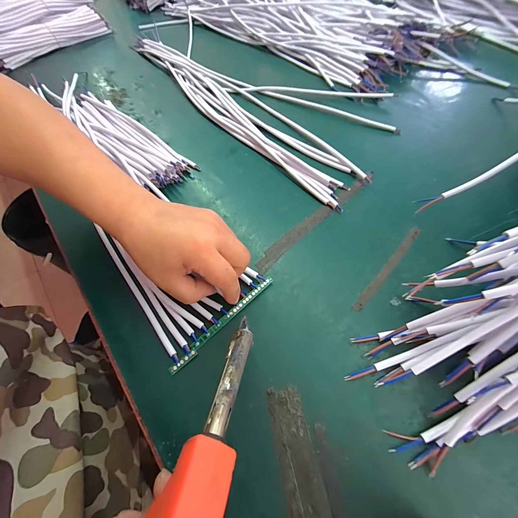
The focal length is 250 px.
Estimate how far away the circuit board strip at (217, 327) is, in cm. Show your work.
Edge pixels: (170, 374), (267, 277)
Actual size ~ 13.8 cm
Size in pixels = sqrt((267 - 170)**2 + (374 - 277)**2) = 137 px
Depth = focal length * actual size / size in pixels = 250 * 13.8 / 137 = 25.2 cm
